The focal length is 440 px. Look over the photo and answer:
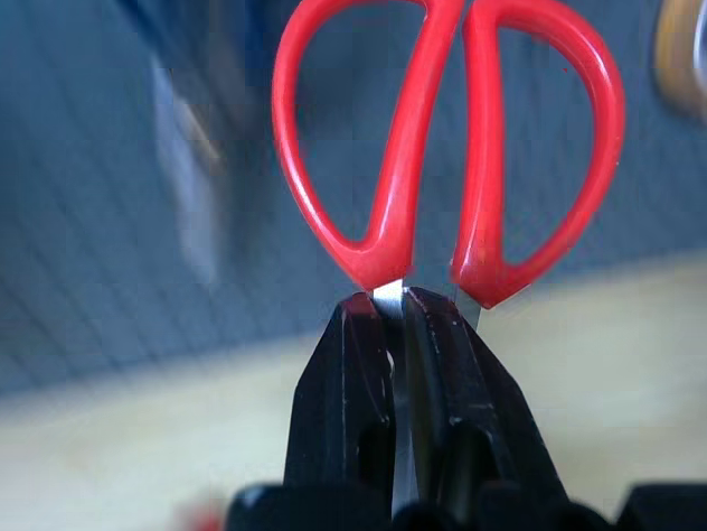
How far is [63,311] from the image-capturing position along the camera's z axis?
249mm

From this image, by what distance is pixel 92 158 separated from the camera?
195 mm

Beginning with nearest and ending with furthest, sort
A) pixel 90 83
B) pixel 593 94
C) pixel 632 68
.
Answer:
pixel 593 94 → pixel 90 83 → pixel 632 68

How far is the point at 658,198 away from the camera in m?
0.286

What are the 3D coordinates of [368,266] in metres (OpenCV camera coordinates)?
(0.003, 0.000, 0.092)

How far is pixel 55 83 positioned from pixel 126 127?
2.9 centimetres

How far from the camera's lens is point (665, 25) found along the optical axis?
0.212 m

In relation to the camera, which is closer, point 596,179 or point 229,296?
point 596,179

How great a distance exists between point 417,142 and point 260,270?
7.07 inches

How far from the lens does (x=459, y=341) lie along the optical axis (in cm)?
7.6

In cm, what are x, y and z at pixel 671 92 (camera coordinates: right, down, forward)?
(16.9, -9.2, 23.3)

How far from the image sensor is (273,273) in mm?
256

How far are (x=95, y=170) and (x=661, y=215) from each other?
34.1cm

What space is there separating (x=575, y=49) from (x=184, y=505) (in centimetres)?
27.6

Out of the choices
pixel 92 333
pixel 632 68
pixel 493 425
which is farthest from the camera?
pixel 92 333

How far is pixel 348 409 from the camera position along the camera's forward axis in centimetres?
6.4

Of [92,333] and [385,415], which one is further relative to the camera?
[92,333]

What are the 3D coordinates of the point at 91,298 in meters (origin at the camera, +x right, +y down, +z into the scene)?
(-0.148, 0.019, 0.246)

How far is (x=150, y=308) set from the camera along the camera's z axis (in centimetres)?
25.7

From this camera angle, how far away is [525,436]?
0.064m

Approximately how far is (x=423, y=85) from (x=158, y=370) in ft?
0.886

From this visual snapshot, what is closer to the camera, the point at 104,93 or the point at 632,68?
the point at 104,93

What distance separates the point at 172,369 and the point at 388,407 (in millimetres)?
262
